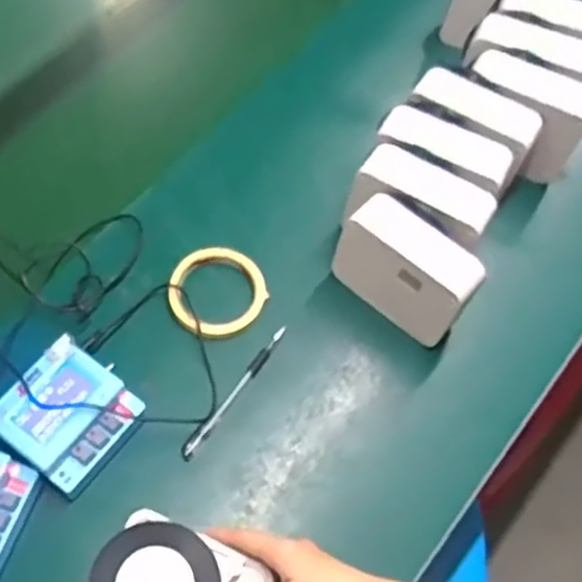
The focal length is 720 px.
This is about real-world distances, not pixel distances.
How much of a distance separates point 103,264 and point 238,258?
13.5cm

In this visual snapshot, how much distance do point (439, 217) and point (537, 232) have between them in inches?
8.52

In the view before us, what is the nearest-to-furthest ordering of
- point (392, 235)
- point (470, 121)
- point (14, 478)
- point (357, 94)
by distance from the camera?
point (14, 478) → point (392, 235) → point (470, 121) → point (357, 94)

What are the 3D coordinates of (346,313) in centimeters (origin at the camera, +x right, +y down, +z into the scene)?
(5.4, 2.3, 71.3)

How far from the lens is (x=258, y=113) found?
85.7 centimetres

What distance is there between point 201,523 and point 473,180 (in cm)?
39.2

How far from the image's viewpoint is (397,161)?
688mm

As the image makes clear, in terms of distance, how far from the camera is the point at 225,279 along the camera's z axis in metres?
0.71

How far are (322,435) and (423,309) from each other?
147 millimetres

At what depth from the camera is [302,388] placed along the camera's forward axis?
26.61 inches

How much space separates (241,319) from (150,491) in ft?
0.61

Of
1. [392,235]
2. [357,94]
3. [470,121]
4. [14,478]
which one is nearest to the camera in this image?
[14,478]

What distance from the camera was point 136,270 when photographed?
0.72 meters

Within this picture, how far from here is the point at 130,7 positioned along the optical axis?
0.91m

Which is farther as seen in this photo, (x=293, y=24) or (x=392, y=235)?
(x=293, y=24)

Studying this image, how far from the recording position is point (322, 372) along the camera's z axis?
68.6cm

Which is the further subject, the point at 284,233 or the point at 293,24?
the point at 293,24

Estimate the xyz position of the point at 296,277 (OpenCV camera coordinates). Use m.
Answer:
(0.005, -0.012, 0.726)

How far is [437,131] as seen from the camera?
713 millimetres

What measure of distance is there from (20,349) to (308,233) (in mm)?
315

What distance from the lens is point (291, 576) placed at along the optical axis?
505mm

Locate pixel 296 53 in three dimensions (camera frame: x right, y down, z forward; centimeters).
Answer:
(0.4, -28.0, 89.8)

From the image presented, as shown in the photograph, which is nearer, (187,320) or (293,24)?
(187,320)
